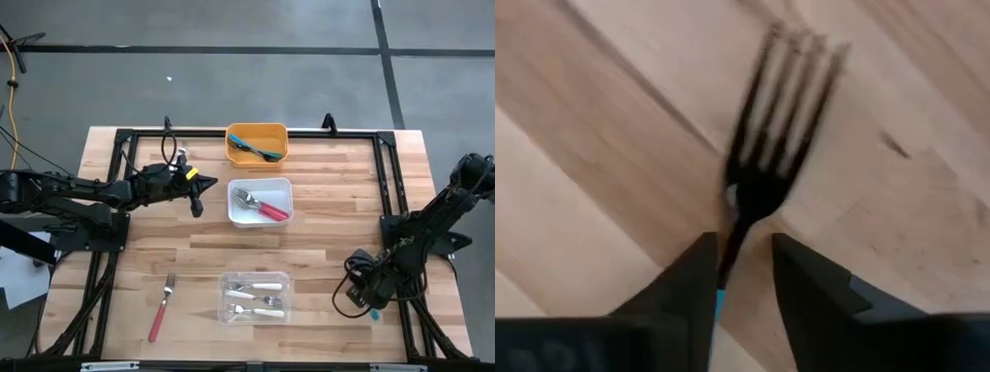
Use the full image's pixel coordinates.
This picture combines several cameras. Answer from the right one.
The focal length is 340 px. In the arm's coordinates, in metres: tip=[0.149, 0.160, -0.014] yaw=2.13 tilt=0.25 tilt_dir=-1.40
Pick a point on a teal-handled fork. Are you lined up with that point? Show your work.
Teal-handled fork: at (760, 193)
Going straight down, the gripper lands at: (749, 243)
Error right in the image ≈ 0.003 m
Error up in the image ≈ 0.017 m
Image right, in the arm's axes = (cos(yaw), sin(yaw)) = (cos(2.13), sin(2.13)) = (-0.531, 0.848)
Image up, in the arm's axes = (-sin(yaw), cos(yaw)) = (-0.848, -0.531)
Move = error right × image right + error up × image up = 0.003 × (-0.531, 0.848) + 0.017 × (-0.848, -0.531) = (-0.016, -0.006) m
New position = tip + move = (0.149, 0.160) + (-0.016, -0.006) = (0.133, 0.154) m
Distance to move = √((-0.016)² + (-0.006)²) = 0.017 m
Lined up (within 0.02 m)? 0.017 < 0.02, so yes
